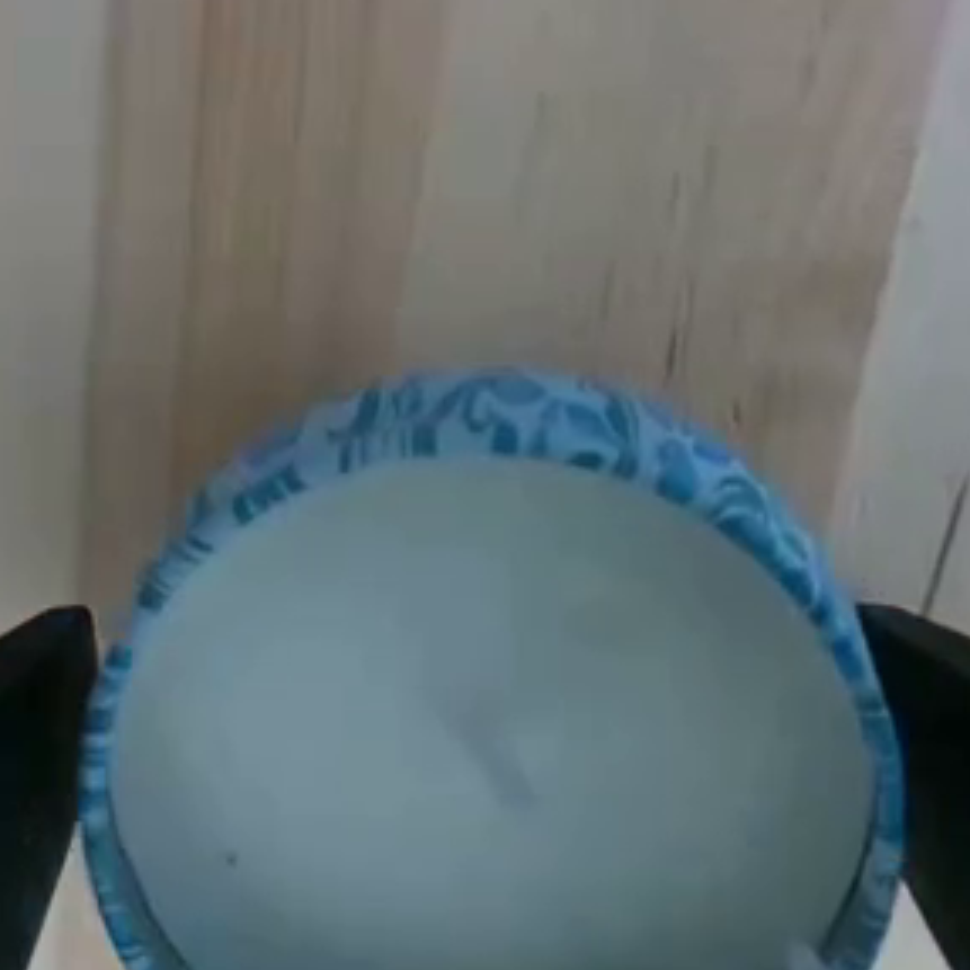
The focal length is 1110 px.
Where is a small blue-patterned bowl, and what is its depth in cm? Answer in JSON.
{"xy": [481, 724], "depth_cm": 9.1}
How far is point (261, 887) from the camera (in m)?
0.10
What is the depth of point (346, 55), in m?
0.10
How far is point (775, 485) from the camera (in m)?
0.10
